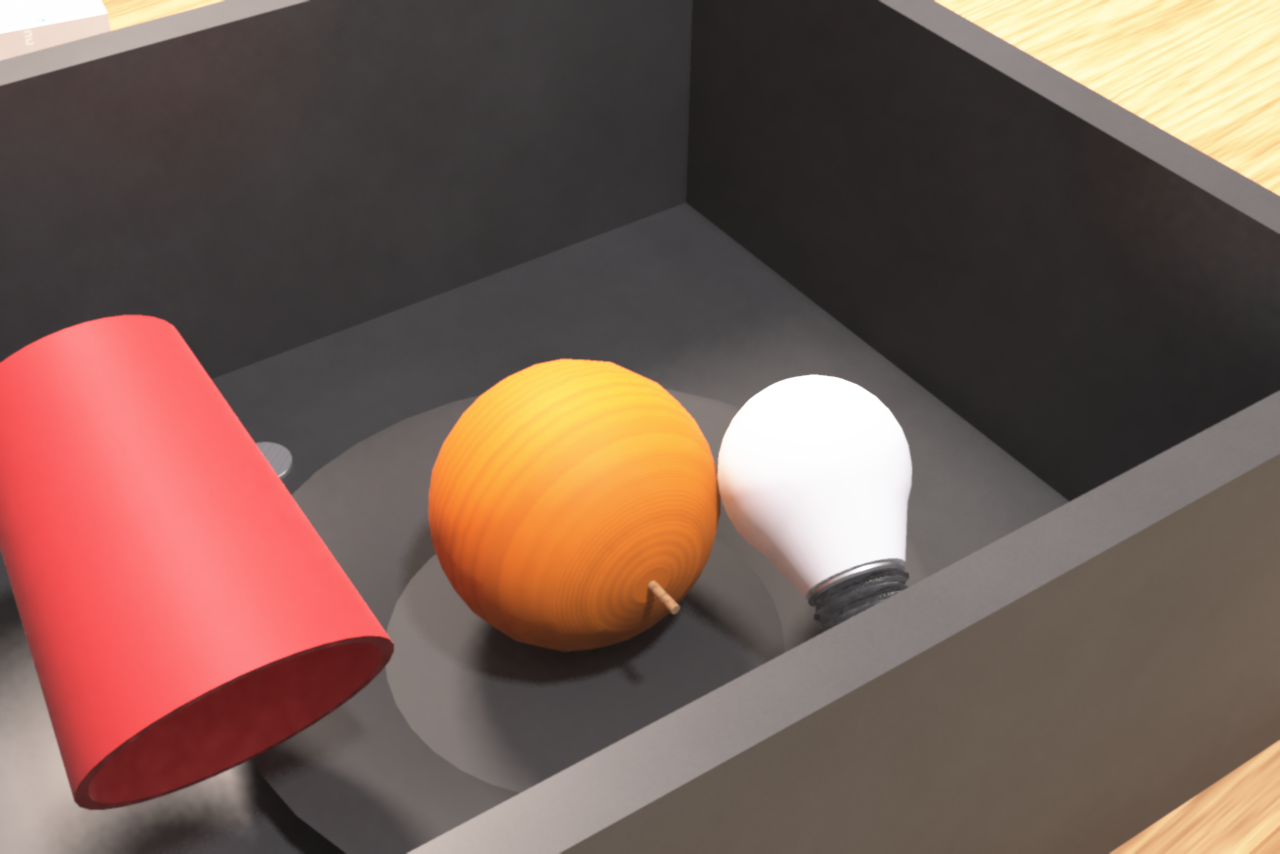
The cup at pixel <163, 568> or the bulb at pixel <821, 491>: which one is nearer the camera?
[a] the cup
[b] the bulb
a
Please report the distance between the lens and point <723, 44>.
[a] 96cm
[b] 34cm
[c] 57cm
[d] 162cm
c
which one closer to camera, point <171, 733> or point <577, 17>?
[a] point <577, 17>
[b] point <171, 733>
b
